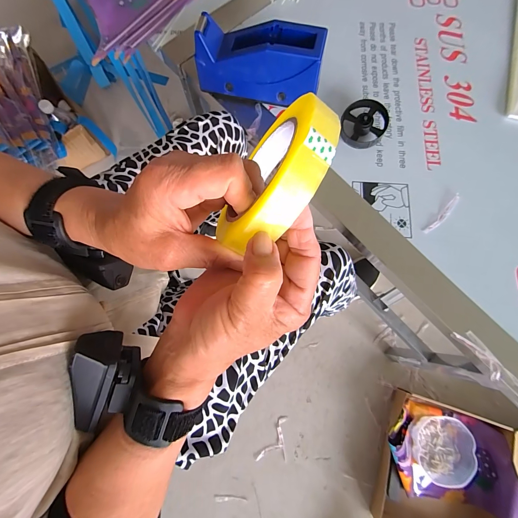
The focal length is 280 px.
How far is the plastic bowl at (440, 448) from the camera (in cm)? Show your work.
Endpoints: (444, 415), (444, 488)
Physical size ≈ 18.8 cm
Size in the image = 488 - 415 = 73 px
Distance from the camera = focal length · physical size / size in the image = 280 · 18.8 / 73 = 72.1 cm
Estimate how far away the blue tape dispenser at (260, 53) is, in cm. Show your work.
Endpoints: (194, 50), (320, 69)
Physical size ≈ 20.6 cm
Size in the image = √((320 - 194)² + (69 - 50)²) = 127 px
Distance from the camera = focal length · physical size / size in the image = 280 · 20.6 / 127 = 45.4 cm
